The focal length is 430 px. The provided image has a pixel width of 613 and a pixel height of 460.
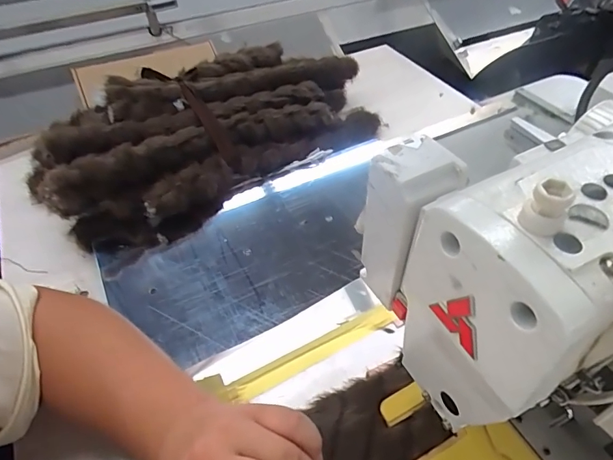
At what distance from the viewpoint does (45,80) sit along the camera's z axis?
3.326ft

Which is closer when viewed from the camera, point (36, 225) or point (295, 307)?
point (295, 307)

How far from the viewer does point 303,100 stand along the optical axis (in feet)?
2.22

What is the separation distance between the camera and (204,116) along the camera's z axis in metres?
0.61

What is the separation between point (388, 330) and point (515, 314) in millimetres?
266

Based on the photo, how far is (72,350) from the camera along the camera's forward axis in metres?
0.36

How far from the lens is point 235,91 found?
651mm

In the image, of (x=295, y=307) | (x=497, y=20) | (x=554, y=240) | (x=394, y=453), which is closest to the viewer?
(x=554, y=240)

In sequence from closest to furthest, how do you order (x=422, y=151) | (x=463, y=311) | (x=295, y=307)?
(x=463, y=311), (x=422, y=151), (x=295, y=307)

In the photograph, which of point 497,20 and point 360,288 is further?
point 497,20

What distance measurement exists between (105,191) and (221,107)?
0.21 meters

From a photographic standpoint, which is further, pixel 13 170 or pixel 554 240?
pixel 13 170

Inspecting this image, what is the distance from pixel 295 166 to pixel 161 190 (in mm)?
203

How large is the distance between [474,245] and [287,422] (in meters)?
0.16

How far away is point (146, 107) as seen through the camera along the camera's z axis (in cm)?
59.6

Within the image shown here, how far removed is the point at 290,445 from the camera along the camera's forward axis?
0.841 feet

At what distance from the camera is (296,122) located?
2.162 feet

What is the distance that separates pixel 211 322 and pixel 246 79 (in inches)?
14.91

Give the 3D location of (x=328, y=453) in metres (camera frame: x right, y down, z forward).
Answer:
(0.019, 0.192, 0.367)

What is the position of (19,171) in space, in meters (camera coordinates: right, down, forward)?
(-0.442, -0.091, 0.657)

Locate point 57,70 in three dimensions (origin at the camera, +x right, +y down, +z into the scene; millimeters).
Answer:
(-589, -377, 1011)

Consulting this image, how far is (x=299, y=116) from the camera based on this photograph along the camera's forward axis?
0.66 m

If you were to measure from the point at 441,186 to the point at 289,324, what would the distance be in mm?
272
